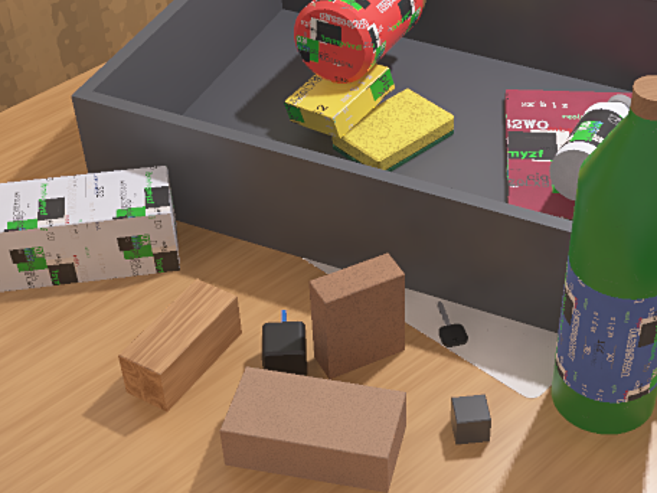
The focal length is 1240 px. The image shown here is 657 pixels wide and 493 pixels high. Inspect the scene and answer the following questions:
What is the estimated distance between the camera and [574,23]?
1.345 meters

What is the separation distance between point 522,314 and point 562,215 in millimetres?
139

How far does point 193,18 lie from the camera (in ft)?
4.356

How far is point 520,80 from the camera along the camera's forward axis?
1.388 m

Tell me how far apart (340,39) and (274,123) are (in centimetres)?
13.3

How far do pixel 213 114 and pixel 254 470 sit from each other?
1.599 ft

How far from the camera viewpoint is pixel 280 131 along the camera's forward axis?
133.0 cm

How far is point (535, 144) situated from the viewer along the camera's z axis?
127.7cm

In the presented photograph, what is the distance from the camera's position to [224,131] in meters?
1.136

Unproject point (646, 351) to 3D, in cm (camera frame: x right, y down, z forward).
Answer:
(24.5, 8.0, 94.4)

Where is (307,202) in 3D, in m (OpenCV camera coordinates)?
(-0.019, -0.040, 1.134)

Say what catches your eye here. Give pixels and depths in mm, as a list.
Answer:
- bottle (626, 265): 883 mm
- block (180, 345): 1039 mm
- box (314, 428): 969 mm

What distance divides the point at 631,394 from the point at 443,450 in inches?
6.25

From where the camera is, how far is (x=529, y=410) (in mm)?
1031

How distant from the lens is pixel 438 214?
1.070 m
